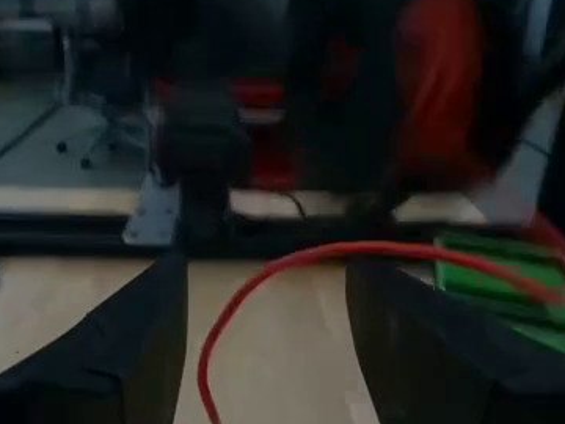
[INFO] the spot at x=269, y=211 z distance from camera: 60.8 centimeters
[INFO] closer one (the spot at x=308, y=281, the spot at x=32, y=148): The spot at x=308, y=281
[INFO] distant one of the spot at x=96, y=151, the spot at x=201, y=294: The spot at x=96, y=151
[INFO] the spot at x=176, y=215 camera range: 55.5 centimeters
